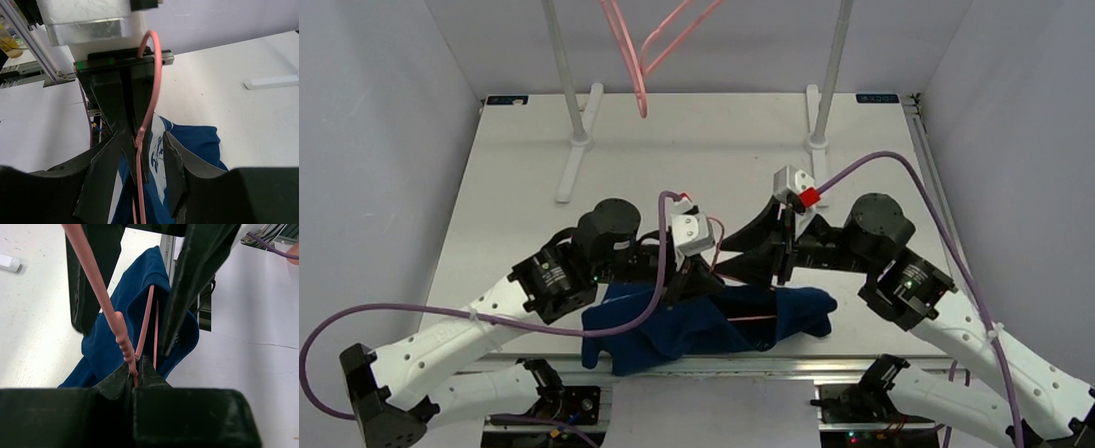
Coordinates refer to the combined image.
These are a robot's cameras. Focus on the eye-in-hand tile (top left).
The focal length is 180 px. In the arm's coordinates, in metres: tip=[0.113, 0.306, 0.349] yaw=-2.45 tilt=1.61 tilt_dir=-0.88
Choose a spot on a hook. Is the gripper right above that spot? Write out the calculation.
Hook: at (158, 64)
Spot straight below the gripper: (141, 135)
Offset right in the image ≈ 0.020 m
Offset up in the image ≈ 0.033 m
Image right, in the arm's axes = (cos(yaw), sin(yaw)) = (cos(-2.45), sin(-2.45)) = (-0.770, -0.638)
Image up, in the arm's axes = (-sin(yaw), cos(yaw)) = (0.638, -0.770)
Move = offset right × image right + offset up × image up = 0.020 × (-0.770, -0.638) + 0.033 × (0.638, -0.770) = (0.006, -0.038) m
Goal = tip + move = (0.113, 0.306) + (0.006, -0.038) = (0.119, 0.268) m
Distance to move = √(0.006² + (-0.038)²) = 0.038 m
Lined up (within 0.02 m)? 0.038 ≥ 0.02, so no
